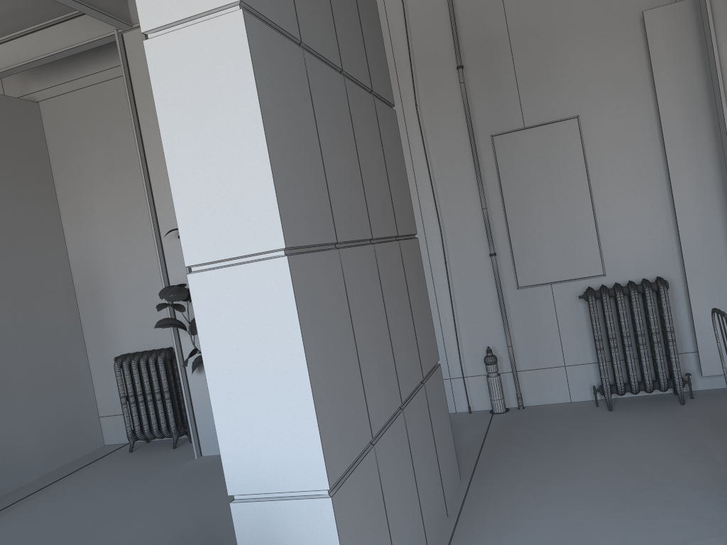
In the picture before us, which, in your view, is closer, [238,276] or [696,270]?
[238,276]

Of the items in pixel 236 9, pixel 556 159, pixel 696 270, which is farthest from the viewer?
pixel 556 159

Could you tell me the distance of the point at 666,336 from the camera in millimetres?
4897

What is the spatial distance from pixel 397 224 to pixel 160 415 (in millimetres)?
3815

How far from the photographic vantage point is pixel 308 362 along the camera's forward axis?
6.90 ft

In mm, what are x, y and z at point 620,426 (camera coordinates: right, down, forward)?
(1850, 1113, 4539)

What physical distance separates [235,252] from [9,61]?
5.25 metres

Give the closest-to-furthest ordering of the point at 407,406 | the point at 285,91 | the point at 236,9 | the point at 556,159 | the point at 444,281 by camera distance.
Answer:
the point at 236,9 < the point at 285,91 < the point at 407,406 < the point at 556,159 < the point at 444,281

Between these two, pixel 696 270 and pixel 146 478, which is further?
pixel 146 478

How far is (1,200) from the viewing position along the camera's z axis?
607 centimetres

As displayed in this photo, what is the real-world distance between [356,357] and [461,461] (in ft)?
7.26

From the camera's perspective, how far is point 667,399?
498cm

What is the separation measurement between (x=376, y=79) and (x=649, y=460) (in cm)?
282

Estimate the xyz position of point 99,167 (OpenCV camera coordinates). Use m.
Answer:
(-2.75, -1.10, 6.57)

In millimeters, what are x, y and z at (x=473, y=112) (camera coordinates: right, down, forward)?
(940, -1372, 5397)

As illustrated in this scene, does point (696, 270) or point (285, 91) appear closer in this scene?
point (285, 91)

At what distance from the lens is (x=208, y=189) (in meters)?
2.14

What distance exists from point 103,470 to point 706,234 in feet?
18.2

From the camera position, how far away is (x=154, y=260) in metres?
6.46

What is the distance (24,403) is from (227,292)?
483 cm

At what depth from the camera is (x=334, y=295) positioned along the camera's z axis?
7.99 feet

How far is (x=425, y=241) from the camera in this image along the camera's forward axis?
18.4 ft

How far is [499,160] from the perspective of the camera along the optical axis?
5.36 metres
